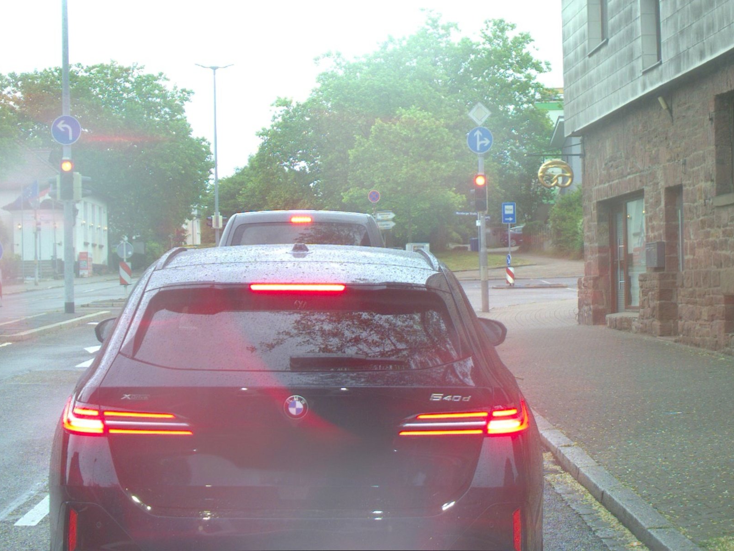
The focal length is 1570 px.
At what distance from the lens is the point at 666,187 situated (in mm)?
22242

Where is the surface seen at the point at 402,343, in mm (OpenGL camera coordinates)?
(123, -234, -5444)

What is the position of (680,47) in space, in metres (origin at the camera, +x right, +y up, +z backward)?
(4.04, 2.93, -20.29)

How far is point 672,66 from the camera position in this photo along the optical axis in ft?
67.5

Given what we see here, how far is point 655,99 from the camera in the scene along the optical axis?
22.2 m

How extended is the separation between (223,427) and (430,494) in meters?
0.73

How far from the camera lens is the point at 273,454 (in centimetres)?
527

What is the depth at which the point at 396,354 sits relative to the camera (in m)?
5.27

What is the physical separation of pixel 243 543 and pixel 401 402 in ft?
2.32

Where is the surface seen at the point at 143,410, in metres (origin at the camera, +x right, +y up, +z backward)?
(-0.76, -0.46, -5.36)

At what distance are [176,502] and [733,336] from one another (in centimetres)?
1428

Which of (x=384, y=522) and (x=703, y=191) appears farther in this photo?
(x=703, y=191)

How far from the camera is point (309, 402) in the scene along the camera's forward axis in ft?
17.4

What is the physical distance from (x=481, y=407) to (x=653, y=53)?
1695 centimetres

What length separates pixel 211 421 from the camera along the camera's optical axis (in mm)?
5337

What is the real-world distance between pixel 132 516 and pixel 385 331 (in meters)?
1.07

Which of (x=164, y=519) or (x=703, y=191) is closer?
(x=164, y=519)

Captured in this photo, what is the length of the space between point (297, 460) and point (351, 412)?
0.80 feet

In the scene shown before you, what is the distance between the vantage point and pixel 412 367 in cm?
539

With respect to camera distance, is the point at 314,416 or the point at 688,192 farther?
the point at 688,192

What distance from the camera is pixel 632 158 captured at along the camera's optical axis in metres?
24.2

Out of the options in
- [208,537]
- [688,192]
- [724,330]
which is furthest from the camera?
[688,192]

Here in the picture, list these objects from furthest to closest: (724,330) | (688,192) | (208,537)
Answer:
(688,192)
(724,330)
(208,537)
